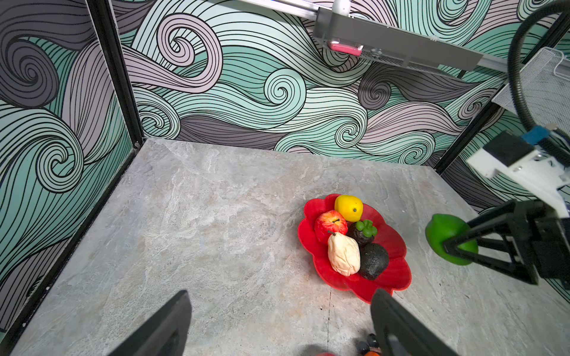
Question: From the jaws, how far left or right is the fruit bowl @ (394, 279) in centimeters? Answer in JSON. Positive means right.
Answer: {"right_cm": 23.9}

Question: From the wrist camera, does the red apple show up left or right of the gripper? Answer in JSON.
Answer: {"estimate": "right"}

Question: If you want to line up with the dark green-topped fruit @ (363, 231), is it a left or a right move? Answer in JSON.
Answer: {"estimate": "right"}

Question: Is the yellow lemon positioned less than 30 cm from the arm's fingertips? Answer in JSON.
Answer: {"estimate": false}

